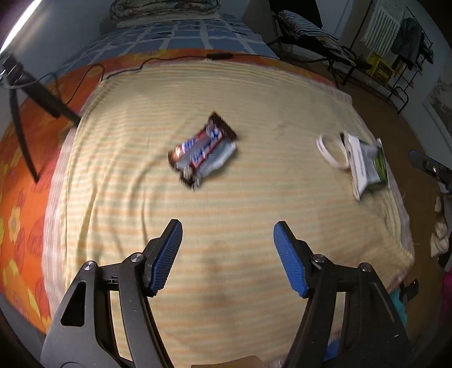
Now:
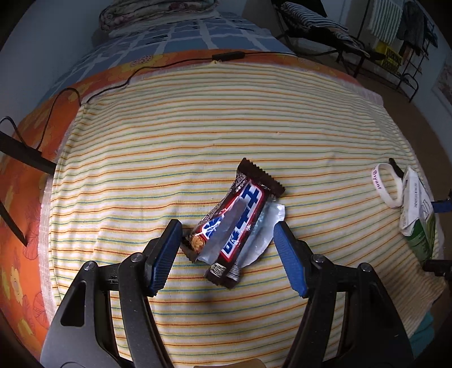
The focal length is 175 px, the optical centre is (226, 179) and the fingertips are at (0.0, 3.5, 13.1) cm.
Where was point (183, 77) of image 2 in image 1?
[182, 68]
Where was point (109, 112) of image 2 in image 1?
[125, 87]
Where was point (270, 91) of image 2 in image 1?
[243, 83]
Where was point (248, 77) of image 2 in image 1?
[230, 72]
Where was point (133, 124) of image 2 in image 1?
[145, 95]
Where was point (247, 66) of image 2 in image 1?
[231, 64]
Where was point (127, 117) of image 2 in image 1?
[140, 91]
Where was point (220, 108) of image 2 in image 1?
[206, 89]
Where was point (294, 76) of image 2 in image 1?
[267, 73]
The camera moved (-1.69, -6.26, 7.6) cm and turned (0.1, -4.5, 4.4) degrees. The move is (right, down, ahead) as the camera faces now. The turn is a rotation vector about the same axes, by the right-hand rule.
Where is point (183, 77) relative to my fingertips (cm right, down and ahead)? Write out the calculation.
In image 1: (182, 68)
Lens distortion: too large to triangulate
Estimated depth: about 20.6 cm
Right of the camera: about -5.9 cm
Down from the camera: about -14.0 cm
From the fingertips = (right, down, depth) - fingertips = (-5.9, -14.0, 20.6) - (0.0, 3.5, 13.1) = (-5.9, -17.5, 7.5) cm
Between the fingers? no
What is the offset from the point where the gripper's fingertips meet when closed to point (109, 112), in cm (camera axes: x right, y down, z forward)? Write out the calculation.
In image 1: (125, 87)
Lens distortion: too large to triangulate
Estimated depth: about 17.6 cm
Right of the camera: about -15.2 cm
Down from the camera: about -8.7 cm
From the fingertips = (right, down, depth) - fingertips = (-15.2, -8.7, 17.6) - (0.0, 3.5, 13.1) = (-15.2, -12.2, 4.5) cm
Between the fingers? no
